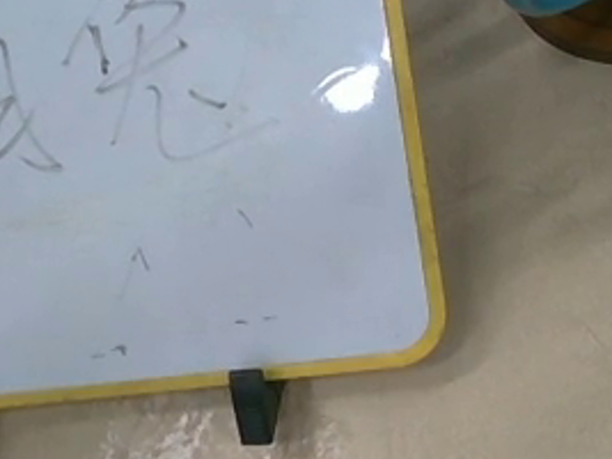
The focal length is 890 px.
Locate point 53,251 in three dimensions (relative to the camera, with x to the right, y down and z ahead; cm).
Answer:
(-10.0, 0.9, 35.4)

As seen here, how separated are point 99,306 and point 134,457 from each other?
7.2 cm

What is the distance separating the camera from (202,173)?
336 mm

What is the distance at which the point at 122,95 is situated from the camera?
1.102 feet

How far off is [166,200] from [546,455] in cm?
17.4

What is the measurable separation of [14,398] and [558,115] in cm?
25.7

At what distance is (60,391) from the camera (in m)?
0.367

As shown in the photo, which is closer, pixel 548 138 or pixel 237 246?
pixel 237 246

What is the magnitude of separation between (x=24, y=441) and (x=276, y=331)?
5.51 inches

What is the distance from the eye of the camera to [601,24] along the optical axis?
37.7 cm

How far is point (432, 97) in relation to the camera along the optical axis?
1.314 feet

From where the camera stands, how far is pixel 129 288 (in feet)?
1.151

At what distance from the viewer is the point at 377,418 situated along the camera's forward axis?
1.165 ft

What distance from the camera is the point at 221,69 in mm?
326

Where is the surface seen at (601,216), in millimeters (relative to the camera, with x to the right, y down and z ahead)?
(118, -4, 361)

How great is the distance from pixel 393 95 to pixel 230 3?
0.065 m

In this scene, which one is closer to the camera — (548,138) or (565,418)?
(565,418)

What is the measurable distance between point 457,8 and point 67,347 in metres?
0.226

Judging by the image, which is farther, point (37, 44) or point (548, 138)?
point (548, 138)

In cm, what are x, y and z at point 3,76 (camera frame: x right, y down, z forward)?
(-11.4, -5.6, 34.3)

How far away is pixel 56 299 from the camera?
35.8 cm
